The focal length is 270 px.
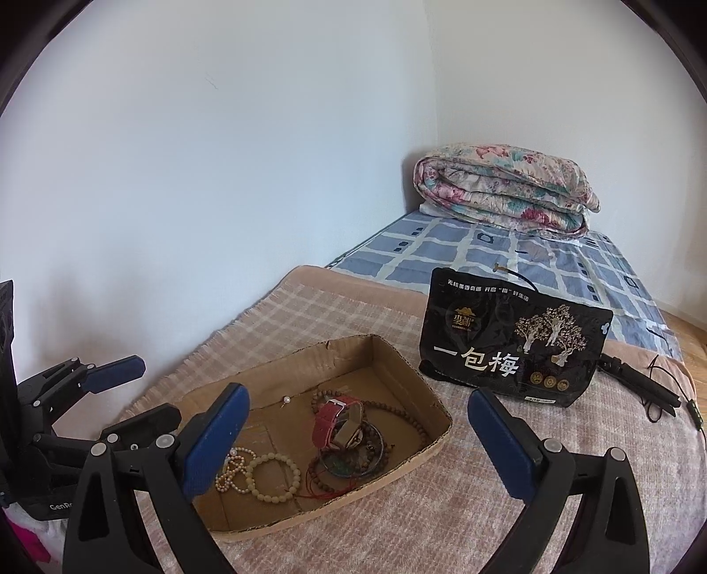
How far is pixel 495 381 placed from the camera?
303 millimetres

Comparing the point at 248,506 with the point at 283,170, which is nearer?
the point at 248,506

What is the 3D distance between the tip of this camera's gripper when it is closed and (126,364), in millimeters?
177

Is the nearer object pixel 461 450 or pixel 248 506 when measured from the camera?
pixel 248 506

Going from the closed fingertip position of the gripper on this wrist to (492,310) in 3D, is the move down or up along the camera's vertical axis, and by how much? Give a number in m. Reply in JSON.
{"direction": "up", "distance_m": 0.033}

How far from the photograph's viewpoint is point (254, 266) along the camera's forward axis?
20.08 inches

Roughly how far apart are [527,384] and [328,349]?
10.21 inches

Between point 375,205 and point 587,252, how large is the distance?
844 mm

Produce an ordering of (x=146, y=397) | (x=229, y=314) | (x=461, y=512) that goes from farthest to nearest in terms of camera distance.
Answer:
(x=229, y=314), (x=146, y=397), (x=461, y=512)

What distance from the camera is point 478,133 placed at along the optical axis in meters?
1.111

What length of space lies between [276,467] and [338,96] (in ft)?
2.546

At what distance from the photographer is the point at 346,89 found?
55.8 cm

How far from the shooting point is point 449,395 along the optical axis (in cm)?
32.6

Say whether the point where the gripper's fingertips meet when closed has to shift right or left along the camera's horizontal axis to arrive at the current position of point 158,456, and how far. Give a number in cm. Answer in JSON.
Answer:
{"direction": "left", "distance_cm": 6.0}

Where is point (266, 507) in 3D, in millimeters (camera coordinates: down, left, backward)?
(202, 90, -207)

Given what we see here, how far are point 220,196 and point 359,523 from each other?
50.0cm

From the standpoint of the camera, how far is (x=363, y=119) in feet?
2.179

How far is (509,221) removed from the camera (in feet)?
2.925

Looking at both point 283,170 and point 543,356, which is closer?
point 543,356

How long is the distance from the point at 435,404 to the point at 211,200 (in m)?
0.442

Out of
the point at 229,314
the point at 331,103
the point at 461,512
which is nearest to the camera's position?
the point at 461,512

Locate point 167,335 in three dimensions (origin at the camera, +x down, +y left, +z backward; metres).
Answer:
(0.048, 0.313, -0.372)

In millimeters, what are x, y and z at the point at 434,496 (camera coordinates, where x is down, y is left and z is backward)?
(192, -79, -218)

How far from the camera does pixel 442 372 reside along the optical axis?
33.5 centimetres

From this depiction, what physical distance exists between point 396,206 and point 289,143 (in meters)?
0.603

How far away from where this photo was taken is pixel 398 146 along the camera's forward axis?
0.894 metres

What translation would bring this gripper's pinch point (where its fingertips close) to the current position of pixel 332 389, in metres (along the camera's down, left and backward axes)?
(0.069, 0.032, -0.209)
